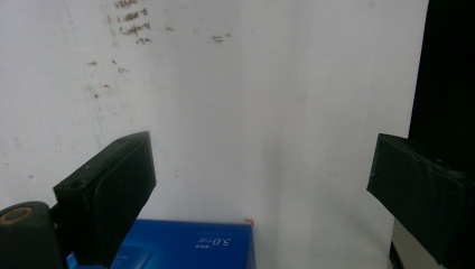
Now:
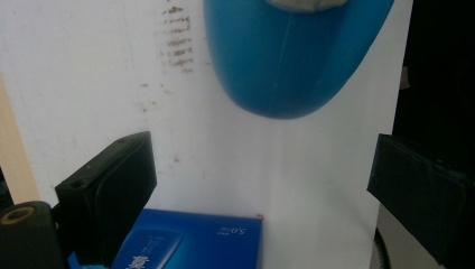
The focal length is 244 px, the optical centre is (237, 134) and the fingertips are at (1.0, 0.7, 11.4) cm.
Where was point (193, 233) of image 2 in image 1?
[164, 248]
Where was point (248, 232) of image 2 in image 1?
[233, 243]
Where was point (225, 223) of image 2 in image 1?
[205, 233]
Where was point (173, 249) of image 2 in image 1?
[138, 268]
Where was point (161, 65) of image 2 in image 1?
[111, 35]
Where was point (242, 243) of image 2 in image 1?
[226, 257]
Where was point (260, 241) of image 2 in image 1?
[249, 252]
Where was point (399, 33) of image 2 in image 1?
out of view
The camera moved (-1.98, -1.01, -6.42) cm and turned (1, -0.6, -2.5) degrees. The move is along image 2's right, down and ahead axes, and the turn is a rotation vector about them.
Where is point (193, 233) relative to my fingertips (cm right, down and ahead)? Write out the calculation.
Match in image 1: (164, 248)
Lens distortion: small
Corrected for the turn = (164, 248) rotated by (-1, 0.6, 2.5) degrees = (161, 250)
Shift in x = 161 − 193 = -32 px
Pixels from centre = 161 − 237 = -76 px
Depth = (focal length × move right − pixels from centre × move ahead) ÷ shift = (244 × (-1.98) − (-76) × (-6.42)) ÷ (-32) = (-483.12 − 487.92) ÷ (-32) = -971.04 ÷ (-32) = 30.3 cm
Right of the camera = (x − centre x) × depth ÷ focal length = (193 − 237) × 30.3 ÷ 244 = -5.5 cm
Down from the camera = (y − centre y) × depth ÷ focal length = (233 − 134) × 30.3 ÷ 244 = 12.3 cm
From the fingertips = (right, down, depth) − fingertips = (-5.5, 12.3, 30.3) − (1.0, 0.7, 11.4) = (-6.5, 11.6, 18.9) cm
Between the fingers? no
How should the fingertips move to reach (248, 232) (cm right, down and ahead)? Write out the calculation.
Match in image 1: (233, 243)
Lens distortion: small
Corrected for the turn = (233, 243) rotated by (-1, 0.6, 2.5) degrees = (231, 248)
Shift in x = 231 − 248 = -17 px
Pixels from centre = 231 − 237 = -6 px
Depth = (focal length × move right − pixels from centre × move ahead) ÷ shift = (244 × (-1.98) − (-6) × (-6.42)) ÷ (-17) = (-483.12 − 38.52) ÷ (-17) = -521.64 ÷ (-17) = 30.7 cm
Right of the camera = (x − centre x) × depth ÷ focal length = (248 − 237) × 30.7 ÷ 244 = 1.4 cm
Down from the camera = (y − centre y) × depth ÷ focal length = (232 − 134) × 30.7 ÷ 244 = 12.3 cm
From the fingertips = (right, down, depth) − fingertips = (1.4, 12.3, 30.7) − (1.0, 0.7, 11.4) = (0.4, 11.6, 19.3) cm
Between the fingers? no
